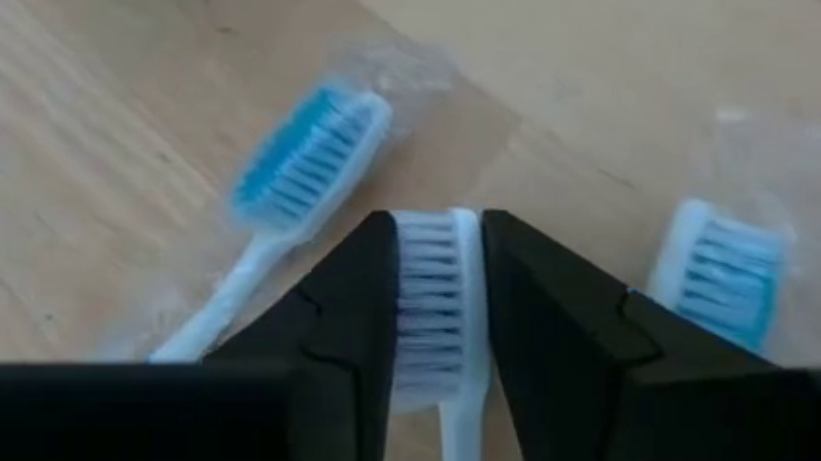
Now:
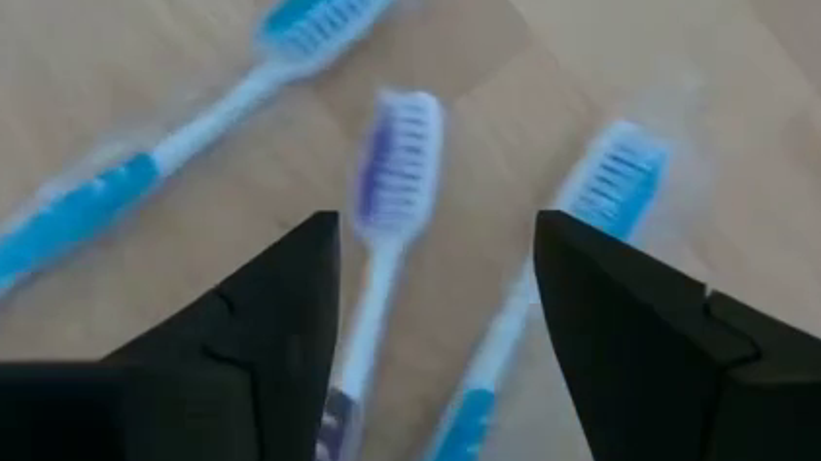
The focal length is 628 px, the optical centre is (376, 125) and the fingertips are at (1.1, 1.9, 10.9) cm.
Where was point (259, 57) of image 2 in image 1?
[244, 236]
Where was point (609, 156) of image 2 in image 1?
[694, 257]
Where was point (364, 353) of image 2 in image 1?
out of view
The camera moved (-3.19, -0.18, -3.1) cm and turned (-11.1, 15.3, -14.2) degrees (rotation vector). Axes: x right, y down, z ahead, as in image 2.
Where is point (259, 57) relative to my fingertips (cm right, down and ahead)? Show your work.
Match in image 1: (244, 236)
Lens distortion: small
With the camera's turn undone = (244, 236) rotated by (11.1, -15.3, 14.2) degrees = (47, 58)
Parallax in x = 47 - 259 = -212 px
Pixels from centre = 47 - 376 = -329 px
Depth = (focal length × move right - pixels from centre × move ahead) / parallax = (628 × (-3.19) - (-329) × (-3.1)) / (-212) = (-2003.32 - 1019.9) / (-212) = -3023.22 / (-212) = 14.3 cm
Right of the camera = (x - centre x) × depth / focal length = (259 - 376) × 14.3 / 628 = -2.7 cm
Down from the camera = (y - centre y) × depth / focal length = (57 - 125) × 14.3 / 628 = -1.5 cm
Offset = (right, down, depth) - fingertips = (-2.7, -1.5, 14.3) - (1.1, 1.9, 10.9) = (-3.8, -3.4, 3.4) cm
Would the fingertips close on that exact spot? no
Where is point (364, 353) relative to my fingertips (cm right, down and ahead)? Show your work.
Match in image 1: out of view, so can't triangulate
Depth by eye ≈ 13.6 cm
Right of the camera = (x - centre x) × depth / focal length = (364 - 376) × 13.6 / 628 = -0.3 cm
Down from the camera = (y - centre y) × depth / focal length = (353 - 125) × 13.6 / 628 = 4.9 cm
Offset = (right, down, depth) - fingertips = (-0.3, 4.9, 13.6) - (1.1, 1.9, 10.9) = (-1.4, 3.0, 2.7) cm
Would the fingertips close on that exact spot? no
